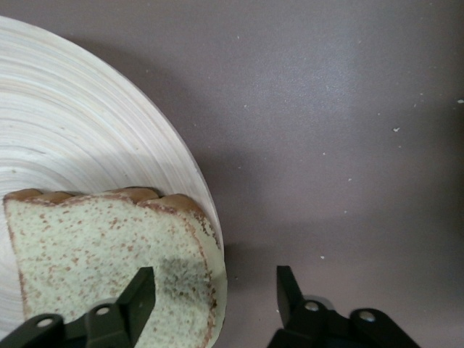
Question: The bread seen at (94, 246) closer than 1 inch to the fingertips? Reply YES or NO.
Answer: NO

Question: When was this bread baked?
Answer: I can't tell from the photo when the bread was baked.

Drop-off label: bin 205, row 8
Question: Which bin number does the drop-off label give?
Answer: Bin 205

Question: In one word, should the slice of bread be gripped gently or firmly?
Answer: Gently

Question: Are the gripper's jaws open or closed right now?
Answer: They are open

